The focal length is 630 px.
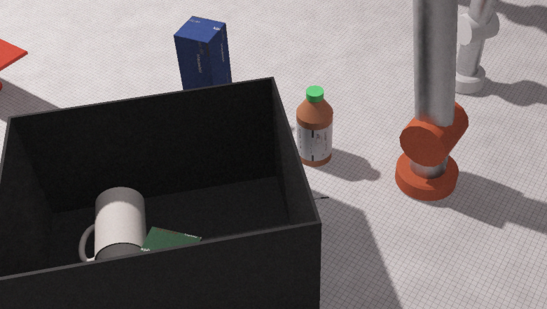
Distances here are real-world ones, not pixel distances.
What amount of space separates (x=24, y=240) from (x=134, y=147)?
22.0cm

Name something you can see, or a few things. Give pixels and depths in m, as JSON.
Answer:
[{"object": "bottle", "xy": [314, 128], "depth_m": 1.066}, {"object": "mug", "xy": [116, 224], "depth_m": 0.945}, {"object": "box", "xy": [202, 53], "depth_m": 1.095}]

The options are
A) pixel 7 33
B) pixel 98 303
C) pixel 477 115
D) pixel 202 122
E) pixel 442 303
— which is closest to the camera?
pixel 98 303

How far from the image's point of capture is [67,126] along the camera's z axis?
3.121 feet

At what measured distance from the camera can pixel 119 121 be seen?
96.4 cm

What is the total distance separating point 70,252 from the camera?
3.312ft

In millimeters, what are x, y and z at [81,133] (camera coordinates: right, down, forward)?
(-296, -32, 966)

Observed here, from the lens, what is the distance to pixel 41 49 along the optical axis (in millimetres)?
1436

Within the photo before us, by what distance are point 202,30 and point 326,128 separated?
279 millimetres

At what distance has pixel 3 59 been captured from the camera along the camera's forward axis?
3.930 feet

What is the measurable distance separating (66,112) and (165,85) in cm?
40.6

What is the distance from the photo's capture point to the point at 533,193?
42.00 inches

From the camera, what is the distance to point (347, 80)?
1310 mm

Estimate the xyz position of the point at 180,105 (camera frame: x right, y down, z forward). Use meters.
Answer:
(-0.144, -0.076, 0.965)

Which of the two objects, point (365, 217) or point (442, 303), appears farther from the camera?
point (365, 217)

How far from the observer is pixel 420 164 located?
40.12 inches

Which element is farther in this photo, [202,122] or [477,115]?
[477,115]

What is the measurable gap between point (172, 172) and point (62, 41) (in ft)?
1.94
